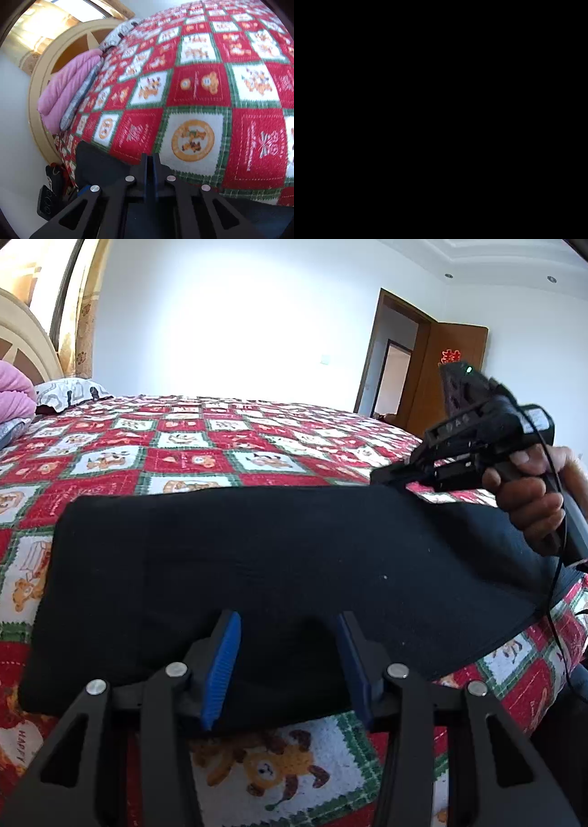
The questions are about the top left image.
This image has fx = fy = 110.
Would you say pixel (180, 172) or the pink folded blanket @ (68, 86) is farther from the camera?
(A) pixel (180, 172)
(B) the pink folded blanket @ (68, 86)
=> B
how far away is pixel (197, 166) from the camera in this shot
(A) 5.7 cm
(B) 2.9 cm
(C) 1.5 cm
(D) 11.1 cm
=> D
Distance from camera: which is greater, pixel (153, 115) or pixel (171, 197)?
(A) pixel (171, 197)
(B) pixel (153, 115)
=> B
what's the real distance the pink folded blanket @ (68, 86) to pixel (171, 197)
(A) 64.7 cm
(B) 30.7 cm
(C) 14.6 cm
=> A
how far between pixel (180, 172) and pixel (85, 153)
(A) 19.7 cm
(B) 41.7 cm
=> A
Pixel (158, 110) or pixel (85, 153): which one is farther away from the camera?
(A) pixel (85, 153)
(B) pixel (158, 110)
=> A
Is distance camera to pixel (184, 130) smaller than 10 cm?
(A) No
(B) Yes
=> A
